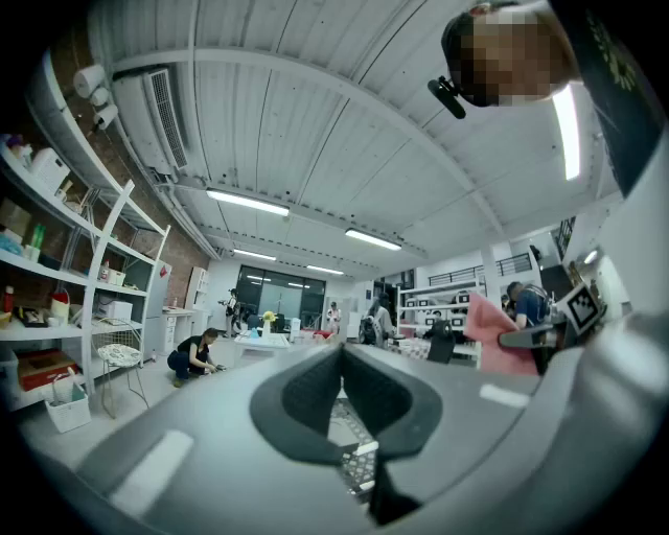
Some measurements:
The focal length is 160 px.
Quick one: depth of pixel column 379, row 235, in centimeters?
327.6

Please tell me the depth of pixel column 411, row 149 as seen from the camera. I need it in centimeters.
140.4

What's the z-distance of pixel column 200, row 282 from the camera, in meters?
3.642

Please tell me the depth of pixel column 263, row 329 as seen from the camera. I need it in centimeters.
179.5

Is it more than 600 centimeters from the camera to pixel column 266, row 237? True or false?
False.

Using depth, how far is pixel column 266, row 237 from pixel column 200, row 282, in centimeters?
239.4

